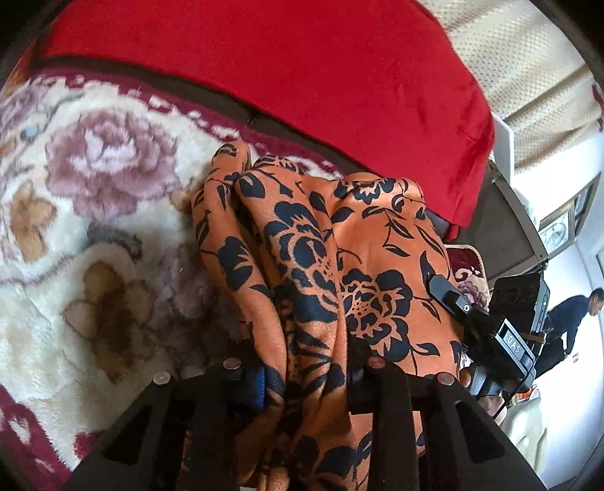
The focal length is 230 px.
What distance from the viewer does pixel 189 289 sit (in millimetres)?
151

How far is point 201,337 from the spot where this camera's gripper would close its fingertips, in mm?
70

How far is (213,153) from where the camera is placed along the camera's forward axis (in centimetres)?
21.7

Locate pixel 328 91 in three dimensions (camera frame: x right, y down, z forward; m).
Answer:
(0.049, -0.286, 0.318)

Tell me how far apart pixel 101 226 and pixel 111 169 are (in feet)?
0.176

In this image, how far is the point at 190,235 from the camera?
0.168 metres

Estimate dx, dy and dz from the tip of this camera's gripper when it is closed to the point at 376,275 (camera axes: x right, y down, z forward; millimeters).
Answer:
(53, -24, 25)

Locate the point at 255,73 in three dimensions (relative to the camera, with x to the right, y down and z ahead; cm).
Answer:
(-6.8, -28.5, 26.8)

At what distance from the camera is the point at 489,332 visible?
14.1 centimetres

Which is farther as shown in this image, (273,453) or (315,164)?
(315,164)

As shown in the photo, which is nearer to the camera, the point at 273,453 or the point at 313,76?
the point at 273,453

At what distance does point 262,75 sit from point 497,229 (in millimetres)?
1030

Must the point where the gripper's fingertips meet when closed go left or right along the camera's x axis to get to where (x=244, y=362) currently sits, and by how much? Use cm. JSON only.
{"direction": "left", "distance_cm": 2.1}

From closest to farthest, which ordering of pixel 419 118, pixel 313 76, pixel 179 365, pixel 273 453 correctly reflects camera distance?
pixel 273 453, pixel 179 365, pixel 313 76, pixel 419 118

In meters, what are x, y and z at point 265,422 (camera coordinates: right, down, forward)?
(-0.013, 0.061, 0.071)

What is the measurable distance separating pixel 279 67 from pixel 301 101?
71 millimetres

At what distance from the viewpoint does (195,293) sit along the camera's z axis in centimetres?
15.3

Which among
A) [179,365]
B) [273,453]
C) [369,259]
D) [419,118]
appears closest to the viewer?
[273,453]

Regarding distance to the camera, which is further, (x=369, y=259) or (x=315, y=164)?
(x=315, y=164)

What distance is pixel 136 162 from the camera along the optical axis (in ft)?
0.492

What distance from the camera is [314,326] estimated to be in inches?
3.12

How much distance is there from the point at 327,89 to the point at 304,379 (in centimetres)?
41.1

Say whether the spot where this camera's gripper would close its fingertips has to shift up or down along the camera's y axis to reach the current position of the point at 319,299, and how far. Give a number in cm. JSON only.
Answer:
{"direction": "up", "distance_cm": 2.0}

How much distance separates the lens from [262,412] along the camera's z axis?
0.070m

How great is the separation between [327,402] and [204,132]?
0.275 metres

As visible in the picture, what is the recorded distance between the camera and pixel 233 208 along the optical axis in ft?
0.346

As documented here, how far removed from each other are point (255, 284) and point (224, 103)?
328mm
